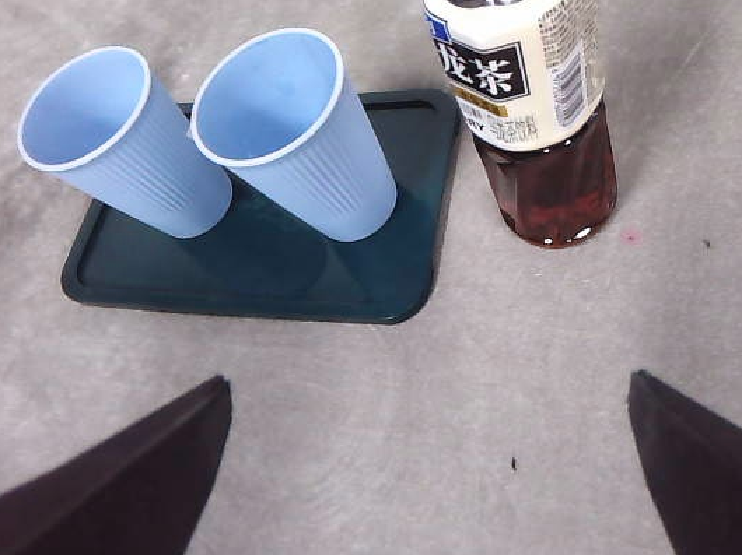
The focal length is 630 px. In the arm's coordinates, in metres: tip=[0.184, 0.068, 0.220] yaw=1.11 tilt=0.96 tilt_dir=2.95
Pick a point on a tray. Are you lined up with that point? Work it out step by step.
Tray: at (251, 278)
Spot straight below the gripper: (586, 524)
Error right in the image ~ -0.185 m
Error up in the image ~ 0.143 m
Image right, in the arm's axes = (cos(yaw), sin(yaw)) = (cos(1.11), sin(1.11)) = (0.445, 0.896)
Image up, in the arm's axes = (-sin(yaw), cos(yaw)) = (-0.896, 0.445)
Move = error right * image right + error up * image up = -0.185 * (0.445, 0.896) + 0.143 * (-0.896, 0.445) = (-0.210, -0.102) m
Goal = tip + move = (0.184, 0.068) + (-0.210, -0.102) = (-0.026, -0.034) m
Length of the move = sqrt((-0.210)**2 + (-0.102)**2) = 0.233 m
Lined up (within 0.02 m)? 0.233 >= 0.02, so no
